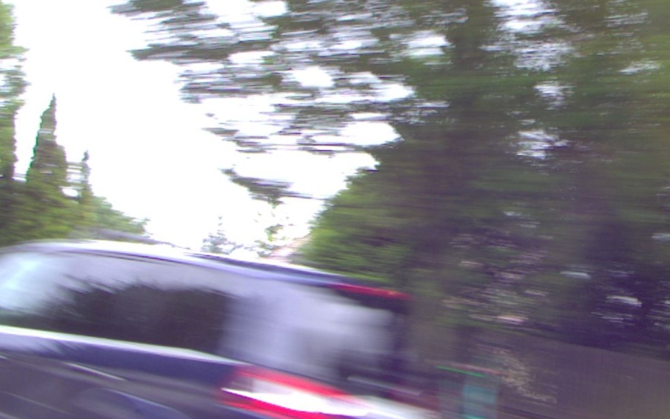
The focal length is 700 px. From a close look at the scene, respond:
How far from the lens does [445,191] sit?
19.8 ft

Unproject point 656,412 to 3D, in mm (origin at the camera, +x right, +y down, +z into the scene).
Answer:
(4585, 2765, 9262)

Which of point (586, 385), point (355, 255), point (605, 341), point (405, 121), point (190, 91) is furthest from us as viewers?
point (355, 255)

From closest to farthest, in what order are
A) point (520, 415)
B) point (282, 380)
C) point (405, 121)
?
point (282, 380) < point (405, 121) < point (520, 415)

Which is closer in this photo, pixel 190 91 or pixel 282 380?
pixel 282 380

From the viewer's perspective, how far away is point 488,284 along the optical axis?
1313cm

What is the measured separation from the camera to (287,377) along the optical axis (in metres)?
3.57

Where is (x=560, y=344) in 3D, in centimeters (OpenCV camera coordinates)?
(347, 199, 1039)

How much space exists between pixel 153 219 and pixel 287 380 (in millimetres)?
26964

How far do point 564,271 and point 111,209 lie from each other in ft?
71.2

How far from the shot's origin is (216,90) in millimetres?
7436

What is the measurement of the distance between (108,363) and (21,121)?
1413 cm

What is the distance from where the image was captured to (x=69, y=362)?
14.3 feet

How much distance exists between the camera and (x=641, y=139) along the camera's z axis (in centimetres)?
459

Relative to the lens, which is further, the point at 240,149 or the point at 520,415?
the point at 520,415

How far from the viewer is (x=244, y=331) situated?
371 cm

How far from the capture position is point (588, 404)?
28.7 feet

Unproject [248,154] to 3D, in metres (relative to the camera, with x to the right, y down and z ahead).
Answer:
(-0.85, -0.52, 7.71)

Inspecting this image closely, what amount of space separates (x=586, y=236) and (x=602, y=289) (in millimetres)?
2413

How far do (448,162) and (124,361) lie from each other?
3.16m

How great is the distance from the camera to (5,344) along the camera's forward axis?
4738 millimetres

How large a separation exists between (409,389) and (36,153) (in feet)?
55.3

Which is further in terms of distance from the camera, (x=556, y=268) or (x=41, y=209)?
(x=41, y=209)
